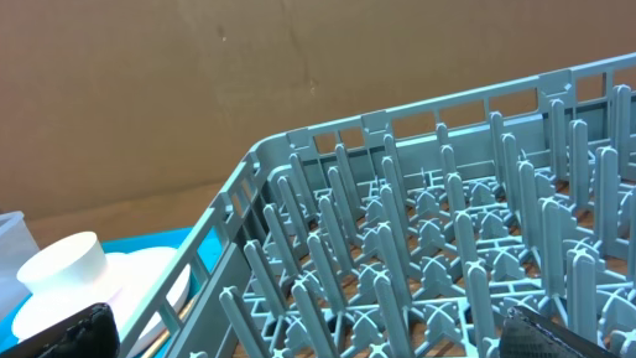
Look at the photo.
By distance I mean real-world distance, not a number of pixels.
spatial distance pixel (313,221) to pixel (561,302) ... 27.0 centimetres
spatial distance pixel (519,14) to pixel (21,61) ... 78.0 centimetres
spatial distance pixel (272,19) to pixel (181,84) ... 18.7 centimetres
